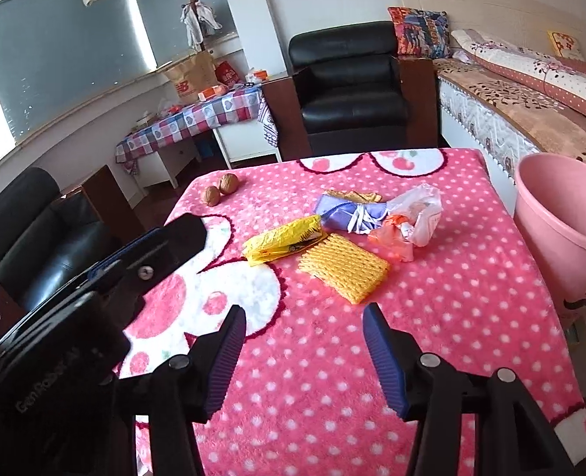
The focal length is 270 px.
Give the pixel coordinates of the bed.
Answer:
[527, 116]

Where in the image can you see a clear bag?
(418, 212)

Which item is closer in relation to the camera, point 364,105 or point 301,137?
point 364,105

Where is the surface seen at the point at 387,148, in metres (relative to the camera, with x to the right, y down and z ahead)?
(0.511, -0.492, 1.358)

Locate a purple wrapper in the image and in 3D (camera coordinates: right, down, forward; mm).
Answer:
[348,210], at (60, -30, 290)

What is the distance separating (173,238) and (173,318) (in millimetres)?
207

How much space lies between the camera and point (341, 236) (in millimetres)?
286

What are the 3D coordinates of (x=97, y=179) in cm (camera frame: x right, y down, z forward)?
(-85.3, -25.4, 92.9)

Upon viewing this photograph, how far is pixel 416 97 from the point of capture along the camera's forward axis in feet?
3.709

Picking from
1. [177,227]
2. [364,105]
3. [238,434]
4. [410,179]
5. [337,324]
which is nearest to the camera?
[177,227]

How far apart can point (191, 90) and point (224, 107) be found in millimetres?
492

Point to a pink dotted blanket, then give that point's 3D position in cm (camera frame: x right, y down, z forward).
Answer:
[462,295], at (14.9, 5.1, 20.1)

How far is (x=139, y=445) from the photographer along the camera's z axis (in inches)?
6.20

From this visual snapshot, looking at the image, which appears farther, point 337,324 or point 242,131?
point 242,131

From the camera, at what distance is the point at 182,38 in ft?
5.701

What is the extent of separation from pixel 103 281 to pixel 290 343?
17.6 centimetres

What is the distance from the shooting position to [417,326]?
0.642 feet

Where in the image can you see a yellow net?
(344, 267)

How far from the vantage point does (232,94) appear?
1388 millimetres

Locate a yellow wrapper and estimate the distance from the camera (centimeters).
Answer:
(282, 237), 29.2 centimeters

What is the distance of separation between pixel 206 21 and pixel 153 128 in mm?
898

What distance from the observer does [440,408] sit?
51 millimetres

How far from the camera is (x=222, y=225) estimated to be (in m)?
0.385
